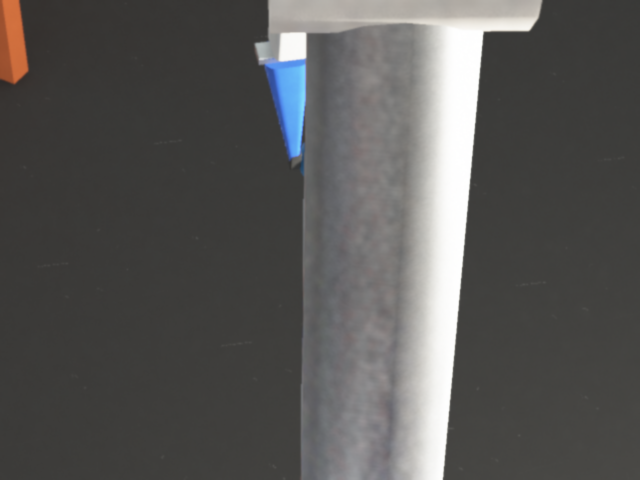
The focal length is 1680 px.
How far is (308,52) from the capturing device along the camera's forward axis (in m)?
0.678

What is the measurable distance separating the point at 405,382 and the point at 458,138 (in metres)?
0.132

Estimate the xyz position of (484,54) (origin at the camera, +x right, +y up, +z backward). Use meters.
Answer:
(0.267, 0.301, -2.718)

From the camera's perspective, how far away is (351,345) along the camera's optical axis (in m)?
0.751

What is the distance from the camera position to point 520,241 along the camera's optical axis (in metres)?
2.413

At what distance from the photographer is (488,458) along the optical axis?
213.3cm

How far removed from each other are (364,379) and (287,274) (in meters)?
1.596

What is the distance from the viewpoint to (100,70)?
267.1cm

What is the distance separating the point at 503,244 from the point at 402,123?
1.755m

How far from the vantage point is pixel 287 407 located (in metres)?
2.187

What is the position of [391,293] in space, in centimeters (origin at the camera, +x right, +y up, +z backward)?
(3.1, -2.3, -72.8)

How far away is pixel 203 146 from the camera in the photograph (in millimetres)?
2546

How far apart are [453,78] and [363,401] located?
177 mm

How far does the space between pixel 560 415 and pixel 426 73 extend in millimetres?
1580

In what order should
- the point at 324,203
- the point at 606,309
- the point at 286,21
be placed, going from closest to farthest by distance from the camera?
1. the point at 286,21
2. the point at 324,203
3. the point at 606,309

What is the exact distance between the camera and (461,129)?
2.262 ft

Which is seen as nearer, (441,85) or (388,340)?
(441,85)

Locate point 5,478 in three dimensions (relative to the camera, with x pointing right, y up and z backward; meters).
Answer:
(-0.393, -0.298, -2.097)

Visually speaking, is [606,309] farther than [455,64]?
Yes

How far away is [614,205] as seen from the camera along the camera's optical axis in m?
2.471

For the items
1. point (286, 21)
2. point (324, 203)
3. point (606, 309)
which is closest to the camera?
point (286, 21)

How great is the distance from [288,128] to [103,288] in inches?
46.64
